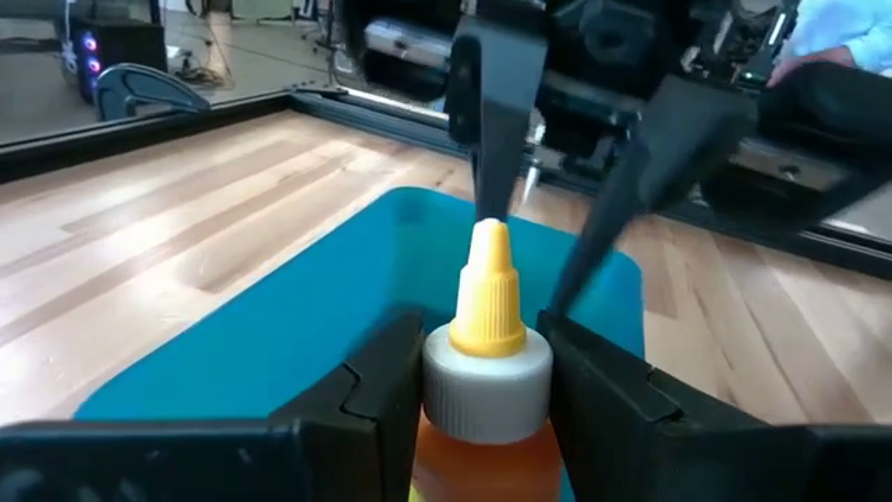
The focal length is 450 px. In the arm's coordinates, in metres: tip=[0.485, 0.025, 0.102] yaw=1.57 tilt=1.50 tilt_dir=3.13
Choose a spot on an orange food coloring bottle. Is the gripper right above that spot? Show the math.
Orange food coloring bottle: at (480, 366)
Where the gripper would land: below the image
Offset right in the image: about -0.005 m
Offset up in the image: about -0.022 m (measured parallel to the ground, though from here the point appears above the landing spot)
Image right, in the arm's axes = (cos(yaw), sin(yaw)) = (cos(1.57), sin(1.57)) = (0.001, 1.000)
Image up, in the arm's axes = (-sin(yaw), cos(yaw)) = (-1.000, 0.001)
Move = offset right * image right + offset up * image up = -0.005 * (0.001, 1.000) + (-0.022) * (-1.000, 0.001) = (0.022, -0.005) m
New position = tip + move = (0.485, 0.025) + (0.022, -0.005) = (0.507, 0.020) m
Distance to move = sqrt(0.022^2 + (-0.005)^2) = 0.023 m
Lined up (within 0.02 m)? 0.023 >= 0.02, so no
